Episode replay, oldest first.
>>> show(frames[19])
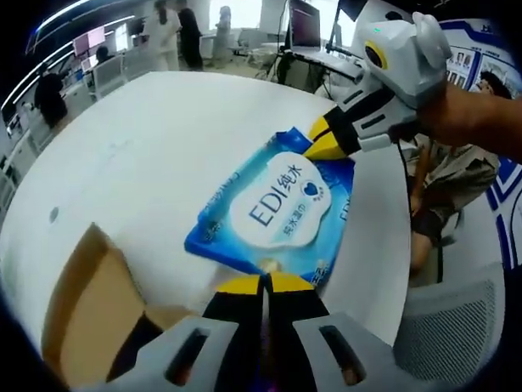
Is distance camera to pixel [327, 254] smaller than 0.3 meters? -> Yes
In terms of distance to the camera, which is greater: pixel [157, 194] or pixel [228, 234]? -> Pixel [157, 194]
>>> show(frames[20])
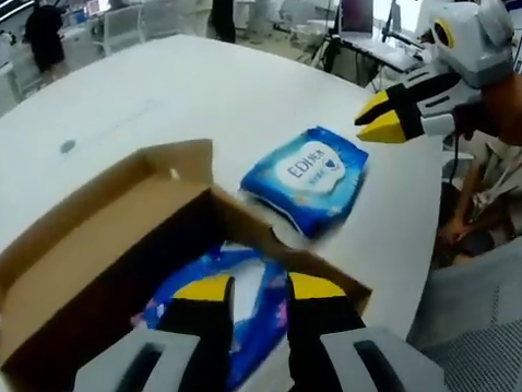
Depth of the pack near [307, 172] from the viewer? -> 0.285 meters
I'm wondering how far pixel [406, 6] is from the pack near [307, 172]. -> 4.279 meters
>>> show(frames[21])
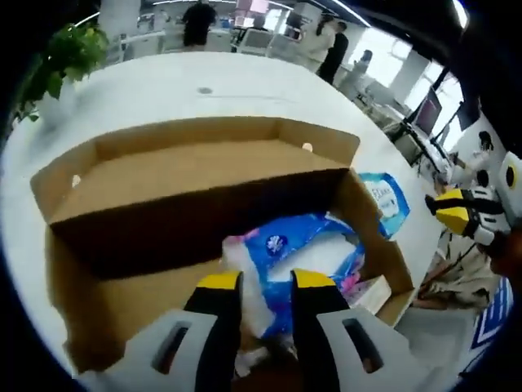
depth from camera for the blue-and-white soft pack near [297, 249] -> 0.135 meters
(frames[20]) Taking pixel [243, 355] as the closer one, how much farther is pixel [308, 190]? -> 0.122 meters
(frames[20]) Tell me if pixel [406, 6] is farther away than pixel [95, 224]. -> Yes
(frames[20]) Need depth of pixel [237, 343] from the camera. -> 0.150 meters
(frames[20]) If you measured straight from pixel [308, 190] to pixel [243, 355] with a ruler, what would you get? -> 0.191 meters
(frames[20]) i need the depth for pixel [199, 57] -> 0.636 meters
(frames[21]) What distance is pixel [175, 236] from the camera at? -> 0.122 meters
